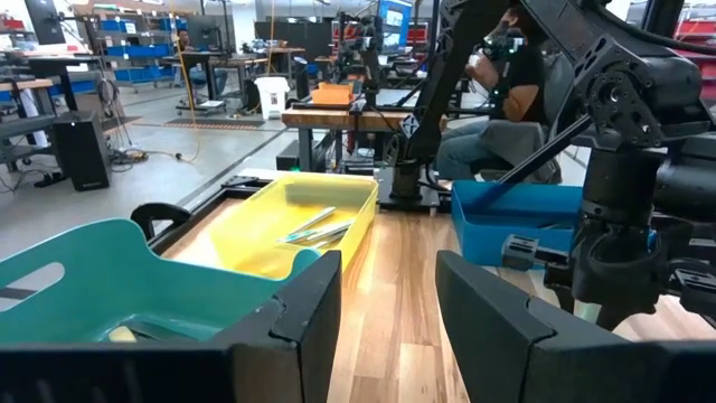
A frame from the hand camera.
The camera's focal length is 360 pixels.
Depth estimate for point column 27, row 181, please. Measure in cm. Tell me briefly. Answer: About 307.9 cm from the camera.
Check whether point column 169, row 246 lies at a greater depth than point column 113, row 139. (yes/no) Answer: no
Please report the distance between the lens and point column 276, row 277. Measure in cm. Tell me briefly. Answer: 48.2 cm.
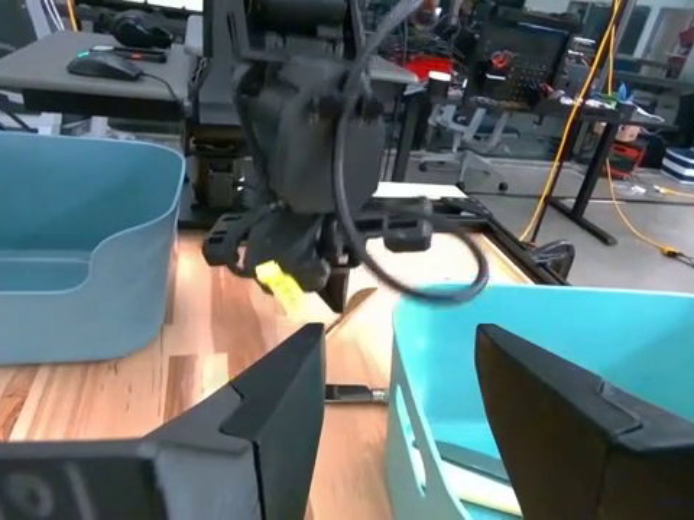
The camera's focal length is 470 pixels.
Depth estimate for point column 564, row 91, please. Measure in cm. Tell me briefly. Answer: About 233.4 cm from the camera.
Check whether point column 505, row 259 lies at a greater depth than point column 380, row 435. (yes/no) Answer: yes
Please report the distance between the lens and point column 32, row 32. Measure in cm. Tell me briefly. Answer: 163.0 cm.
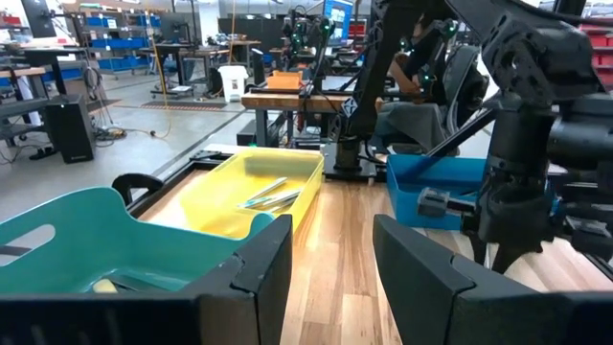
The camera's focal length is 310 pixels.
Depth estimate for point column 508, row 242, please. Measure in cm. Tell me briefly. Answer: About 29.7 cm from the camera.
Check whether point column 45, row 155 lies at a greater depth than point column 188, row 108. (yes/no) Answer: no
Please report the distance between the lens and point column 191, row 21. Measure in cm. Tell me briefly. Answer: 490.3 cm.
